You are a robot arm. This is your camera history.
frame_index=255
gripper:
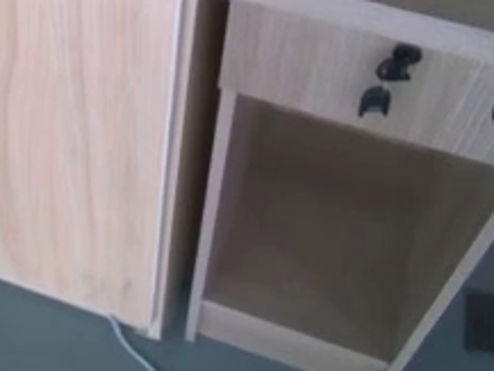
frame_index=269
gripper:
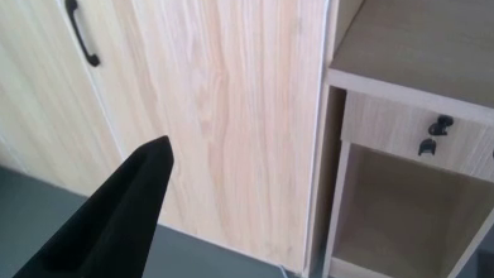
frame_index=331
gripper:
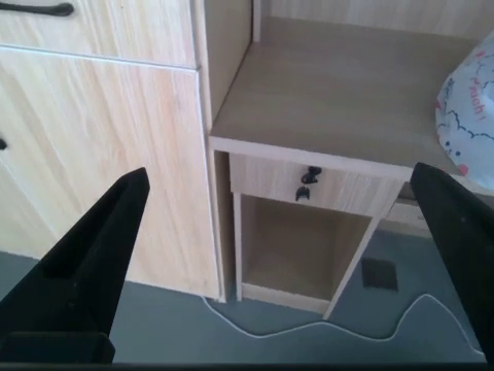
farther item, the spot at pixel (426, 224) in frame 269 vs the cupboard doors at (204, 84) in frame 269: the spot at pixel (426, 224) in frame 269
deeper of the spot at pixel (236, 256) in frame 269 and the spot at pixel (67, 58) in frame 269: the spot at pixel (236, 256) in frame 269
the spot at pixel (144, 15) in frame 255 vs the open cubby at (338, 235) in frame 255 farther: the open cubby at (338, 235) in frame 255
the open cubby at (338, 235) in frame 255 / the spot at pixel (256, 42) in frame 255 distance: 534 millimetres
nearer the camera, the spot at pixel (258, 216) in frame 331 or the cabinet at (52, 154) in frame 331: the cabinet at (52, 154) in frame 331
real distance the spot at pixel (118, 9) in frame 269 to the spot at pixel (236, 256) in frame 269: 705 millimetres
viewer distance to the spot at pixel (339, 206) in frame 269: 804 millimetres
